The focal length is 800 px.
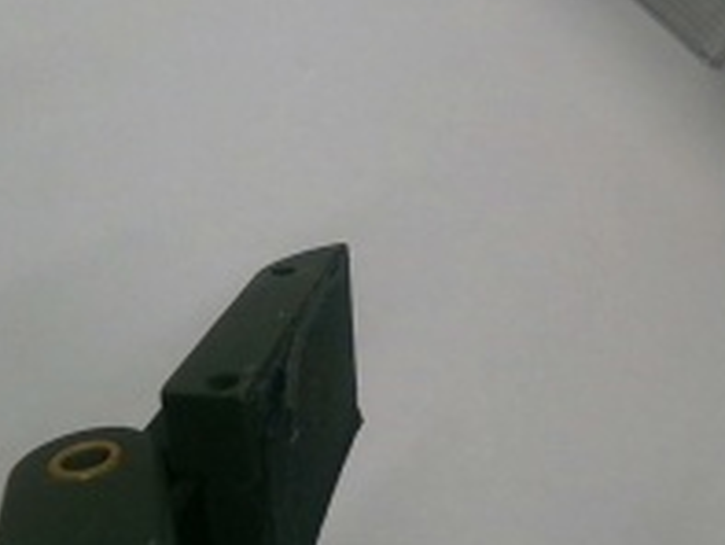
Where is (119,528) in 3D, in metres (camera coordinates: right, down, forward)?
(-0.018, 0.020, 0.064)

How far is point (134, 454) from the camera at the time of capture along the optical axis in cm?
7.4

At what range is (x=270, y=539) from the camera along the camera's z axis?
0.076m

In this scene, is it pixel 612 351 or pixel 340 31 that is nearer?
pixel 612 351

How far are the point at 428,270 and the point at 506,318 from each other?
26 millimetres

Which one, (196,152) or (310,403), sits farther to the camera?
(196,152)

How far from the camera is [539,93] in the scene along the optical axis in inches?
11.17

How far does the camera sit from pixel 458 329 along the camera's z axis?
8.54 inches

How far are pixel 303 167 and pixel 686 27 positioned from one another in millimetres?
211

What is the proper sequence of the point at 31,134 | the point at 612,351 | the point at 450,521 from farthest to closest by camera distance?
the point at 612,351 → the point at 31,134 → the point at 450,521

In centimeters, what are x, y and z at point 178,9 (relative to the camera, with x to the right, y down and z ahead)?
(-5.2, -7.7, 24.8)

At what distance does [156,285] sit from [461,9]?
0.164 meters

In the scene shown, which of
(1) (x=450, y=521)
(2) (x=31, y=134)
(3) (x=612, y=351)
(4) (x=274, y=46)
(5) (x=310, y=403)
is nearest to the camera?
(5) (x=310, y=403)

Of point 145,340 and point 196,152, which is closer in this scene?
point 145,340

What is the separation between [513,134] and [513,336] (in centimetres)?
8.0

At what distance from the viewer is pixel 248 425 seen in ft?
0.241

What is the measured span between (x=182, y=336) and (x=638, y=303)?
0.139 meters

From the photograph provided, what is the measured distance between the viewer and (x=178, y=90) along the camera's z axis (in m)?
0.231

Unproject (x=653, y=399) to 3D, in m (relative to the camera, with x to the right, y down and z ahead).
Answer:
(0.086, 0.038, 0.226)

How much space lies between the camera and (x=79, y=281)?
19.1 cm

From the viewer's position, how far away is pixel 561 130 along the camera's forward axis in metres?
0.277

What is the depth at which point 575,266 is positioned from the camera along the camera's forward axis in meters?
0.245

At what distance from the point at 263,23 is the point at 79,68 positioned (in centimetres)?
5.8
